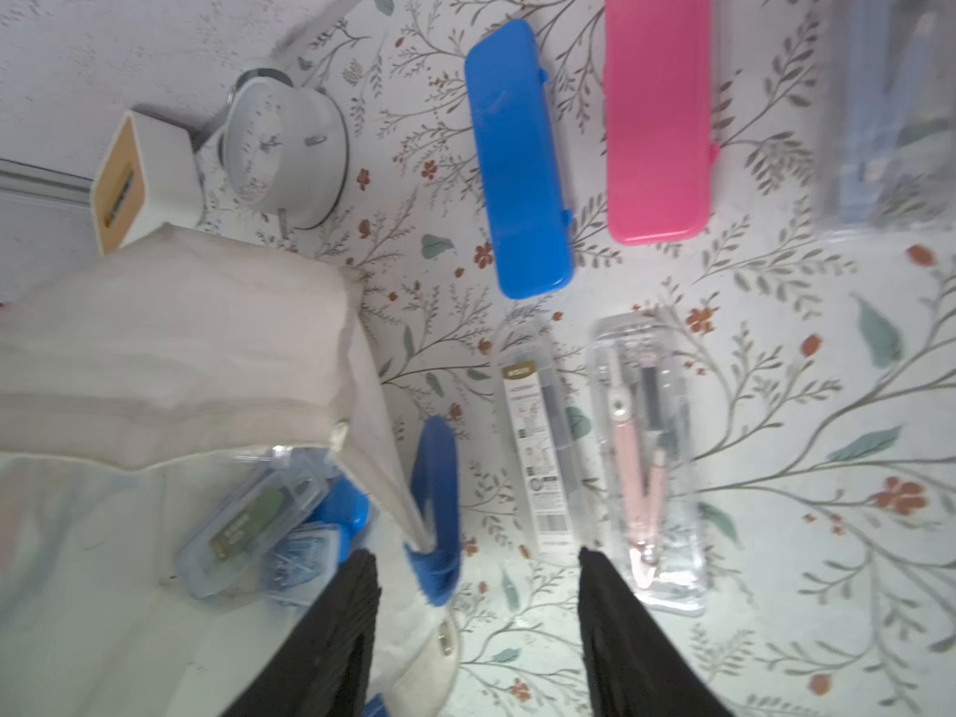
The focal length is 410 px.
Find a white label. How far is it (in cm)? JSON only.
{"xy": [520, 377], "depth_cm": 25.9}
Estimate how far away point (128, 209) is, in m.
0.504
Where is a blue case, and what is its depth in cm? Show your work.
Location: (503, 73)
Edge pixels: (497, 31), (542, 293)
Size in pixels = √((542 − 497)² + (293 − 31)²) = 266 px
Physical size ≈ 16.5 cm
Distance = focal length × physical size / size in pixels = 410 × 16.5 / 266 = 25.4 cm
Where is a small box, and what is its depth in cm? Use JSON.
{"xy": [147, 190], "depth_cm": 47.1}
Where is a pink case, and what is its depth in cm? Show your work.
Location: (658, 73)
Edge pixels: (606, 115), (710, 113)
Size in pixels = √((710 − 606)² + (115 − 113)²) = 104 px
Physical size ≈ 5.2 cm
Distance = focal length × physical size / size in pixels = 410 × 5.2 / 104 = 20.5 cm
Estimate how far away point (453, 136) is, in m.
0.305
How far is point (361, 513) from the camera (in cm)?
31.0
